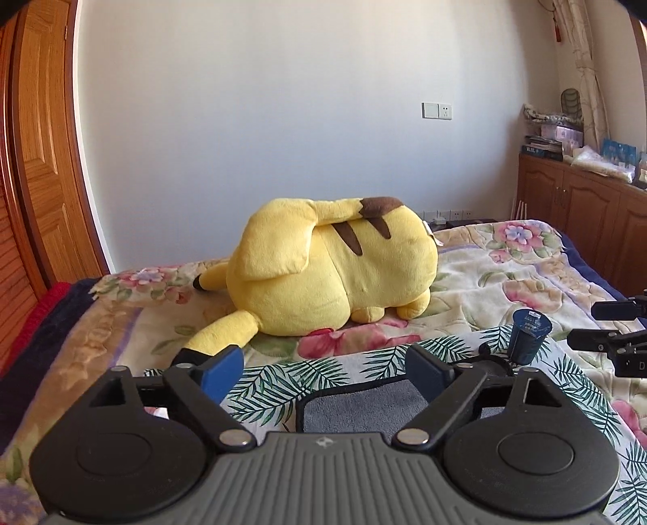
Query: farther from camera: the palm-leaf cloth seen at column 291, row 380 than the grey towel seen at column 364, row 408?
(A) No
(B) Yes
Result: B
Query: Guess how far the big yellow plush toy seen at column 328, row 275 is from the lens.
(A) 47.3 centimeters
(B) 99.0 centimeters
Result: A
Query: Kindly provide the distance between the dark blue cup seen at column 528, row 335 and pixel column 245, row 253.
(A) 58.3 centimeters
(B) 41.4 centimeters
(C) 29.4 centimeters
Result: B
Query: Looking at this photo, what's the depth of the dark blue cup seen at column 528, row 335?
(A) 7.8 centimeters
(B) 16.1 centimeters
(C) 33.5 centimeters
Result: C
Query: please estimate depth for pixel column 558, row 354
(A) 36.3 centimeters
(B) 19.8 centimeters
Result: A
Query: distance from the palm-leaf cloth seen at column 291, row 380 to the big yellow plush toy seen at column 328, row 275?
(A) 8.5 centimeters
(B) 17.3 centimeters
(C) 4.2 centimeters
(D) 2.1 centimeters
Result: B
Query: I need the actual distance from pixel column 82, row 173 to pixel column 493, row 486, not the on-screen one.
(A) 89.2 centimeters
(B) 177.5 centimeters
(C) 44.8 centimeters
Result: B
